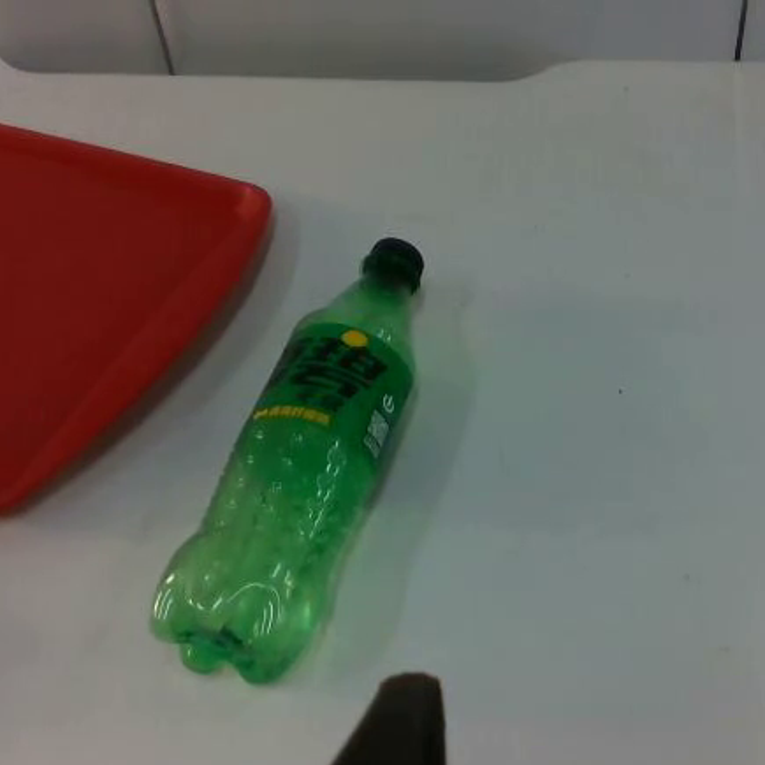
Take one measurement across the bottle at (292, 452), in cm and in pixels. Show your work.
True size ≈ 6.0 cm
Endpoints: (244, 426), (370, 494)
Size in the image = √((370 - 244)² + (494 - 426)²) = 143 px
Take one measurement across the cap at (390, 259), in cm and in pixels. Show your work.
True size ≈ 2.8 cm
Endpoints: (371, 250), (421, 273)
Size in the image = √((421 - 371)² + (273 - 250)²) = 55 px
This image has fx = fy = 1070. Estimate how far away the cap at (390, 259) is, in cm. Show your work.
Depth = focal length × true size / size in the image = 1070 × 2.8 / 55 = 54.5 cm
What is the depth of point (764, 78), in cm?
70.9
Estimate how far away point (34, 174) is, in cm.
66.5
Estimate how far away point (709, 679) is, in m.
0.425
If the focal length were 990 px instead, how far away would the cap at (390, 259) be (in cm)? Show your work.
Depth = focal length × true size / size in the image = 990 × 2.8 / 55 = 50.4 cm
